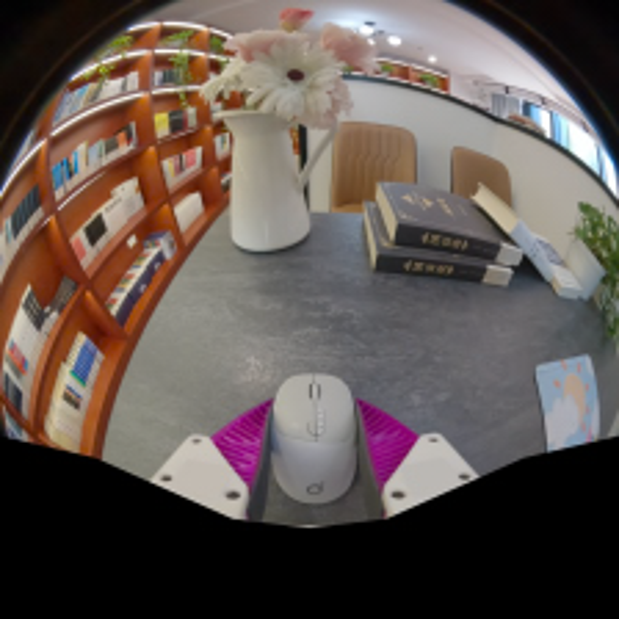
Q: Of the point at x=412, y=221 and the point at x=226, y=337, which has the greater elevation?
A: point at x=412, y=221
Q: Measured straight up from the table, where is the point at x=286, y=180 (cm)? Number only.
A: 9.9
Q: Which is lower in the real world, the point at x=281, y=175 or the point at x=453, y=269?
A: point at x=453, y=269
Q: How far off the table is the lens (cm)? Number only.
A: 20.1
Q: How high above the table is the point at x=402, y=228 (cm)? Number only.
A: 5.8
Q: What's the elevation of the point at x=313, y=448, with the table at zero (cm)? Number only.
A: 6.8
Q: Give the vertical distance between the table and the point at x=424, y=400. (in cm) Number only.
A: 0.0
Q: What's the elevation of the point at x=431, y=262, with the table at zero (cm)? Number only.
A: 2.4
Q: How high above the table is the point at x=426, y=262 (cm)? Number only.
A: 2.3
